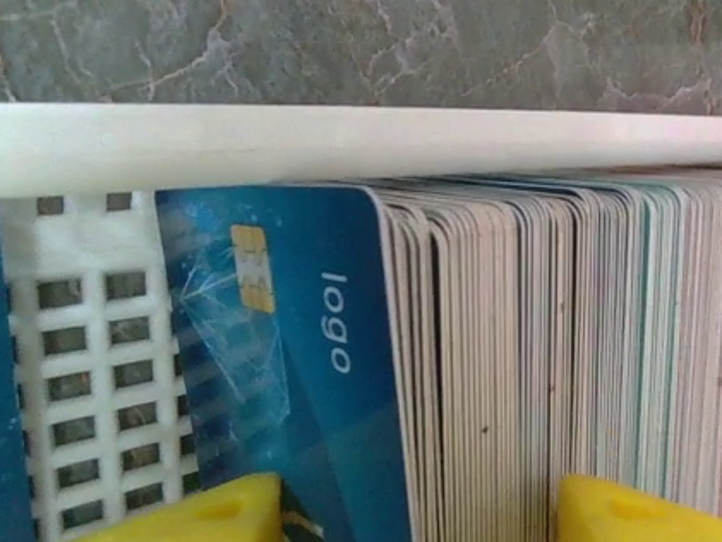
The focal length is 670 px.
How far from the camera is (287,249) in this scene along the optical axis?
7.7cm

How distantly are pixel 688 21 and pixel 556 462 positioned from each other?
141 mm

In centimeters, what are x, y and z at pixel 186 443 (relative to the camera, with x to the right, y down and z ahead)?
(-2.6, 2.6, 10.5)

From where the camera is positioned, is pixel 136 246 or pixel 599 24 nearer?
pixel 136 246

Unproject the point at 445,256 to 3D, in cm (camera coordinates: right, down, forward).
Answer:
(0.9, -0.2, 7.0)

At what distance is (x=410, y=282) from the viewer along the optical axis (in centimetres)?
6.8

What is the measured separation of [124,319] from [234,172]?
28 millimetres

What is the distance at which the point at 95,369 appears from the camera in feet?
0.314

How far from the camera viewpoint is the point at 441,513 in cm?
7.6

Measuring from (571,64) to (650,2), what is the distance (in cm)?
3.3

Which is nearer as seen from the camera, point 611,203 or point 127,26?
point 611,203

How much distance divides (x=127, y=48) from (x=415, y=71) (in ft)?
0.178

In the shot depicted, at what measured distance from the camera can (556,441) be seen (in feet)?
0.284

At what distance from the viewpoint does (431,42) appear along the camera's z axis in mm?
133

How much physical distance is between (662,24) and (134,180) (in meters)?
0.148

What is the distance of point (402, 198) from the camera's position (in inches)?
2.89

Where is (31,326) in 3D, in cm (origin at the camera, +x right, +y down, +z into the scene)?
(-4.2, 0.7, 8.9)

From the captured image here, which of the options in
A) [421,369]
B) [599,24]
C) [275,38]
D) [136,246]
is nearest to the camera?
[421,369]

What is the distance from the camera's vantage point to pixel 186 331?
97 millimetres

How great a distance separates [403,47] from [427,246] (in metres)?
0.074

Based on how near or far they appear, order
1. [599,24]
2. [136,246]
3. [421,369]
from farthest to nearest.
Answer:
[599,24]
[136,246]
[421,369]

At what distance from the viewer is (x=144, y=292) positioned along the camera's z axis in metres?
0.096

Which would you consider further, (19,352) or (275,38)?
(275,38)
